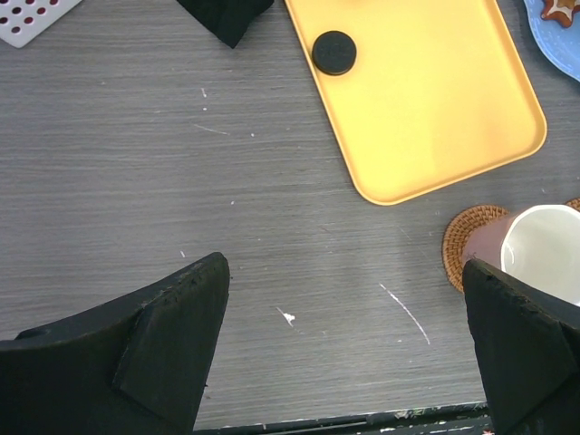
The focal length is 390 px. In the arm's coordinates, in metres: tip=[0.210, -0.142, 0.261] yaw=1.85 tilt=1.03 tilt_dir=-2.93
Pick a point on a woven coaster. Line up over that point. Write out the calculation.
Woven coaster: pixel (478, 215)
Spot straight below the gripper: (317, 276)
Gap right in the image ≈ 0.167 m
Gap up in the image ≈ 0.063 m
Image right, in the arm's axes = (cos(yaw), sin(yaw)) = (cos(1.85), sin(1.85)) = (-0.276, 0.961)
Image up, in the arm's axes = (-sin(yaw), cos(yaw)) = (-0.961, -0.276)
Move = gap right × image right + gap up × image up = 0.167 × (-0.276, 0.961) + 0.063 × (-0.961, -0.276) = (-0.107, 0.143) m
New position = tip + move = (0.210, -0.142) + (-0.107, 0.143) = (0.103, 0.001) m
Distance to move = √((-0.107)² + 0.143²) = 0.179 m
Lined up before the move (within 0.02 m)? 0.179 ≥ 0.02, so no
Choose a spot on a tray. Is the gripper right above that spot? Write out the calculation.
Tray: pixel (436, 117)
Spot straight below the gripper: (317, 276)
Gap right in the image ≈ 0.124 m
Gap up in the image ≈ 0.168 m
Image right, in the arm's axes = (cos(yaw), sin(yaw)) = (cos(1.85), sin(1.85)) = (-0.276, 0.961)
Image up, in the arm's axes = (-sin(yaw), cos(yaw)) = (-0.961, -0.276)
Move = gap right × image right + gap up × image up = 0.124 × (-0.276, 0.961) + 0.168 × (-0.961, -0.276) = (-0.196, 0.073) m
New position = tip + move = (0.210, -0.142) + (-0.196, 0.073) = (0.014, -0.069) m
Distance to move = √((-0.196)² + 0.073²) = 0.209 m
Lined up (within 0.02 m)? 0.209 ≥ 0.02, so no
